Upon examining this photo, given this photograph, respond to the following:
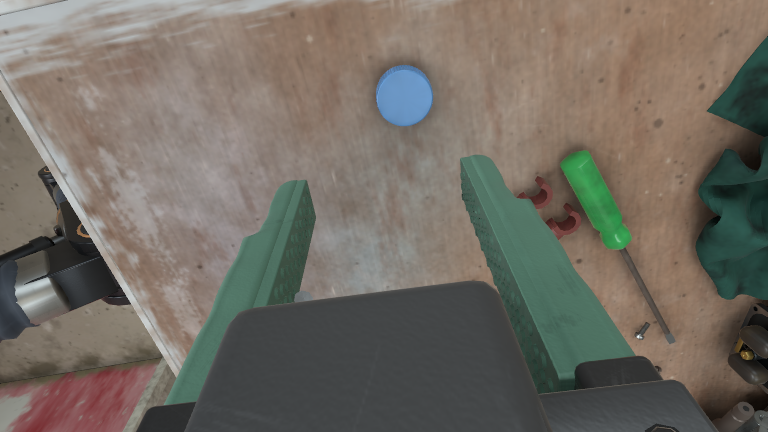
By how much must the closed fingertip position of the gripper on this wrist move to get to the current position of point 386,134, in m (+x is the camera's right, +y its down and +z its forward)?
(0.001, -0.041, 0.116)

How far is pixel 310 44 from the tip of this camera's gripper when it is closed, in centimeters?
13.2

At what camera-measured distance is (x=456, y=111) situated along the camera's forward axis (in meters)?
0.277

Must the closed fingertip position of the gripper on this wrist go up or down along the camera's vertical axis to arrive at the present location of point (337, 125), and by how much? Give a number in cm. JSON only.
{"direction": "up", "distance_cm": 4.6}

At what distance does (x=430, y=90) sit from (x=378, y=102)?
0.031m

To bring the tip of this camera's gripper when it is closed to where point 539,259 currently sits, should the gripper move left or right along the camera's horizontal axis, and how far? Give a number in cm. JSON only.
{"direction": "right", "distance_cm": 3.5}

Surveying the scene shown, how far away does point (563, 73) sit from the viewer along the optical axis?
26.7cm

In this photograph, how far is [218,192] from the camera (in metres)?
0.301

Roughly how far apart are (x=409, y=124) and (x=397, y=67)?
0.110 ft

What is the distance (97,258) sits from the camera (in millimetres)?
556

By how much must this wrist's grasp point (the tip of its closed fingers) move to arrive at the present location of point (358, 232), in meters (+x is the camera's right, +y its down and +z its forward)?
(-0.019, 0.022, 0.151)

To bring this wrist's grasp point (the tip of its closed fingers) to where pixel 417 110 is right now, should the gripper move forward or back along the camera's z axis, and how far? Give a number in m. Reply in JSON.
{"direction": "forward", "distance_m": 0.094}

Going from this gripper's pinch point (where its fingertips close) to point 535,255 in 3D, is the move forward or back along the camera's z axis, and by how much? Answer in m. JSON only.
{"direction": "back", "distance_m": 0.064}

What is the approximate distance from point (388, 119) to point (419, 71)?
0.108 feet

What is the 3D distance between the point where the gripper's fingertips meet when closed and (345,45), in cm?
12.7

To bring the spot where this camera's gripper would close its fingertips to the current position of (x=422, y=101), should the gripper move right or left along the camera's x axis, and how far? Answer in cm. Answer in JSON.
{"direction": "right", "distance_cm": 2.2}

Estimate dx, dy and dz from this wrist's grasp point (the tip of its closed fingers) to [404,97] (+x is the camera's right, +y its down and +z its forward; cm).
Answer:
(1.1, -5.8, 9.0)

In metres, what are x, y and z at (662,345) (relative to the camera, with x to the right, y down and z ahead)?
(0.237, 0.110, 0.380)

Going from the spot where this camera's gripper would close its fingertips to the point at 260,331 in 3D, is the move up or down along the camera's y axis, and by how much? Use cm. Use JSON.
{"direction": "down", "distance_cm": 2.3}

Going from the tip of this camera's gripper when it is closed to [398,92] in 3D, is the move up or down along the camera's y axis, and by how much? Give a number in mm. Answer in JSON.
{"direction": "up", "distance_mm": 60}
